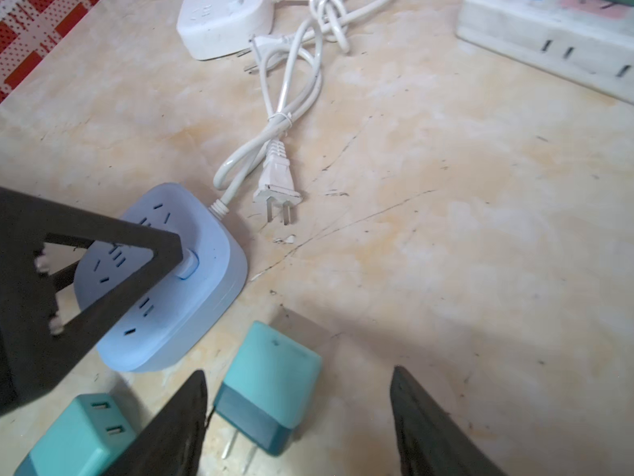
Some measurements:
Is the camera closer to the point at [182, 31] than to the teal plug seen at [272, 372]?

No.

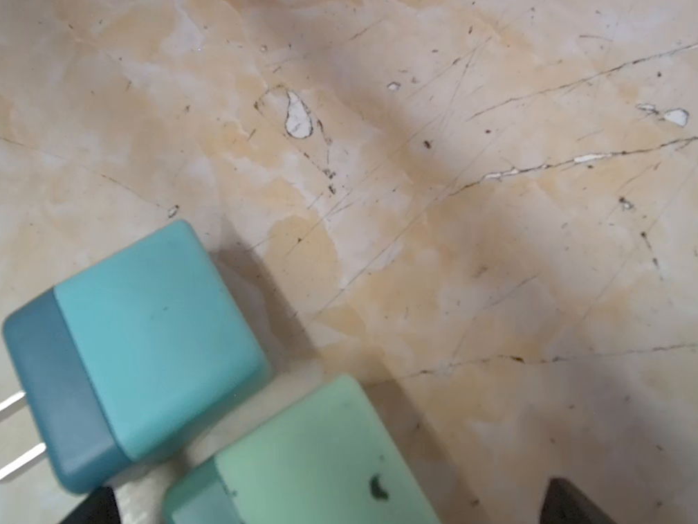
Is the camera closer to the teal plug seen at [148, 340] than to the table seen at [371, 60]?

Yes.

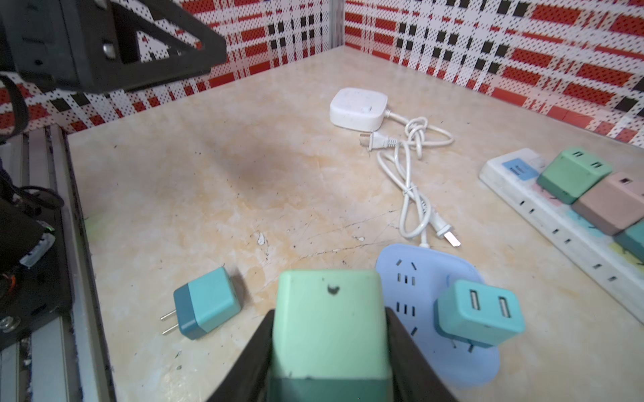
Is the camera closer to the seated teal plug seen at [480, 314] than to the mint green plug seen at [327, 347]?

No.

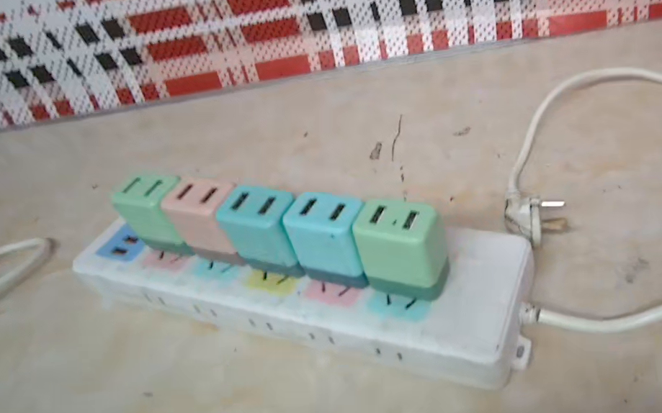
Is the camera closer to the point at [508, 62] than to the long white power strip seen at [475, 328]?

No.

